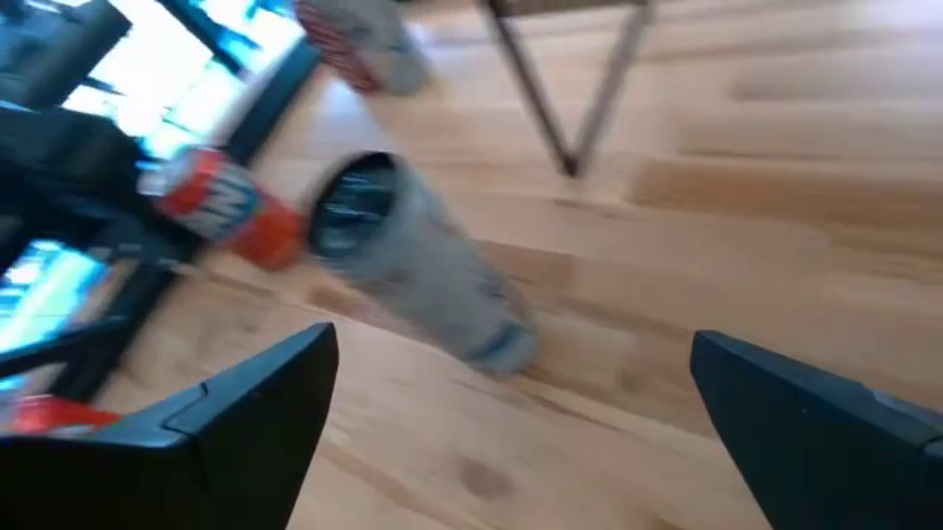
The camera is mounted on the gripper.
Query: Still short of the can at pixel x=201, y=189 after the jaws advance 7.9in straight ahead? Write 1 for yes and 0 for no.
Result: 1
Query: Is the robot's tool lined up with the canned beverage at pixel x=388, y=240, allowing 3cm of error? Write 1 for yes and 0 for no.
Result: 0
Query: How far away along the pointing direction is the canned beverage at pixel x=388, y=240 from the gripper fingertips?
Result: 7.8cm.
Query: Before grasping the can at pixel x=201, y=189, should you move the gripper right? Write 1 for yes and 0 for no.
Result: 0
